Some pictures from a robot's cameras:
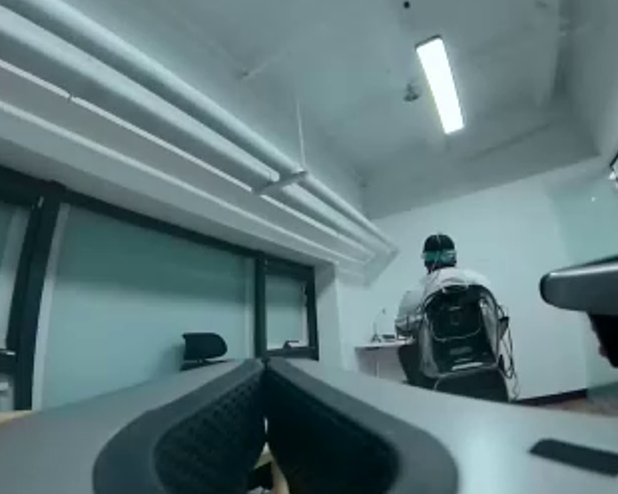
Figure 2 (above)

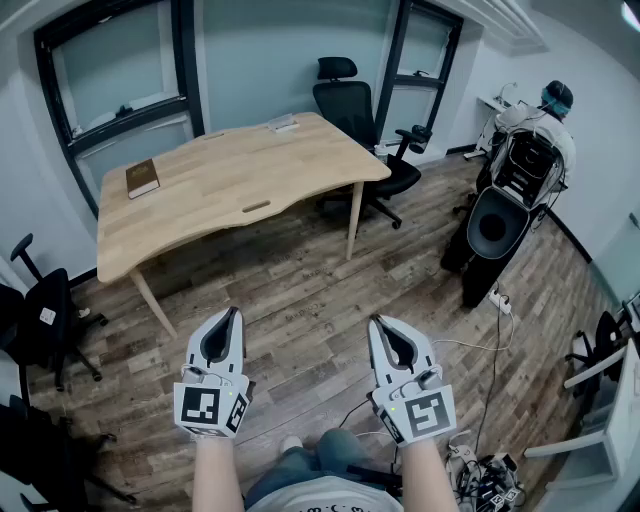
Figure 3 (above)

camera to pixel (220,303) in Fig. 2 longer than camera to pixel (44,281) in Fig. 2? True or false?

true

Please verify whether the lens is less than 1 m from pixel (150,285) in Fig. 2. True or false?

false

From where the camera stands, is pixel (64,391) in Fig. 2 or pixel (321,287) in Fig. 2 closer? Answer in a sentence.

The nearer one is pixel (64,391) in Fig. 2.

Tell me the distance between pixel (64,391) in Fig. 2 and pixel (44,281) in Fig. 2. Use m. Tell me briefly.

0.56 m

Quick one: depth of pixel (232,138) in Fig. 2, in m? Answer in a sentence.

I'd say 1.35 m.

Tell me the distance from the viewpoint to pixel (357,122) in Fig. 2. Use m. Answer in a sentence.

Pixel (357,122) in Fig. 2 sits about 3.23 m away.

